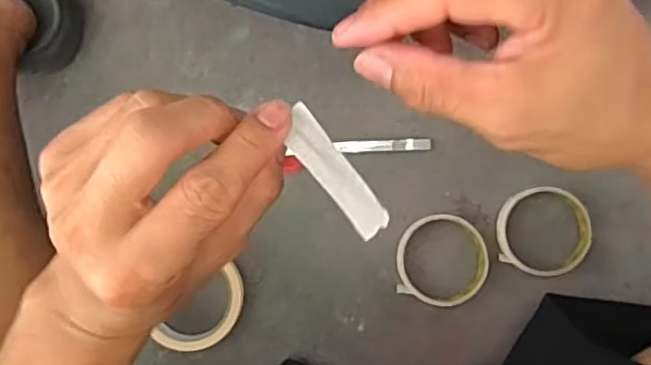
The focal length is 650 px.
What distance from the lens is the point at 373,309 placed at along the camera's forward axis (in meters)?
0.630

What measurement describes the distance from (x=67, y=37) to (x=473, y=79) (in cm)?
48.4

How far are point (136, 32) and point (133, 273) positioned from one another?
46.5 centimetres

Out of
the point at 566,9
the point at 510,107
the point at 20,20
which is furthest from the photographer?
the point at 20,20

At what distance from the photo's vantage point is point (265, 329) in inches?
24.72

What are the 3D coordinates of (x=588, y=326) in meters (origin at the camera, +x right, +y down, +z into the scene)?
(0.249, 0.136, 0.616)

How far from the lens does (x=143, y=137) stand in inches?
8.63

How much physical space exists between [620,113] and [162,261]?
0.565 ft

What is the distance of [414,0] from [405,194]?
0.430m

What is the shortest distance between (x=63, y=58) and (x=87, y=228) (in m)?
0.433

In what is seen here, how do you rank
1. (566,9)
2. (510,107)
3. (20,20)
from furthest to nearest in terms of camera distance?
(20,20)
(510,107)
(566,9)

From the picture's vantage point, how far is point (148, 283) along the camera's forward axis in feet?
0.763

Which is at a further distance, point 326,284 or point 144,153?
point 326,284

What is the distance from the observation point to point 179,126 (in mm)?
224

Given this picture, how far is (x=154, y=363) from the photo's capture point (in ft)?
2.059

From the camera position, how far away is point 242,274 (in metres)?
0.624

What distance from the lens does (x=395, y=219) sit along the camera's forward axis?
637 millimetres

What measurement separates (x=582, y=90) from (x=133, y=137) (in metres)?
0.157

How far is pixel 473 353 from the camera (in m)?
0.622

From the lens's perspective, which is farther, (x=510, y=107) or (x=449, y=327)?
(x=449, y=327)

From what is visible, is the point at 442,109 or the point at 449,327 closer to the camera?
the point at 442,109

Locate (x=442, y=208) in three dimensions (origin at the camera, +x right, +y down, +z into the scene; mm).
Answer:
(115, 26, 640)

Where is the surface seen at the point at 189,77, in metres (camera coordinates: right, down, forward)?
(-0.134, -0.104, 0.640)
